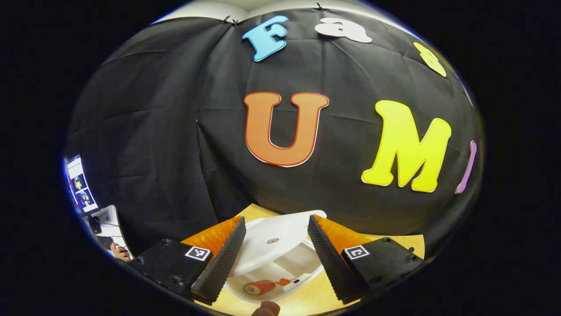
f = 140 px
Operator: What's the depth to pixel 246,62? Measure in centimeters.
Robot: About 44.9 cm.
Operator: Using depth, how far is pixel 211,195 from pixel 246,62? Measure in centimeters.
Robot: About 77.2 cm.
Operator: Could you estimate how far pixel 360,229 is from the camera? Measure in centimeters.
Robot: About 43.7 cm.
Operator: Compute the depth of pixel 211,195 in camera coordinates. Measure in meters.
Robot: About 0.690 m.
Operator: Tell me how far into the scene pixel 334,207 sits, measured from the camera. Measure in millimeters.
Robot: About 440 mm.
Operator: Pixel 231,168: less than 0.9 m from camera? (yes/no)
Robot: Yes.
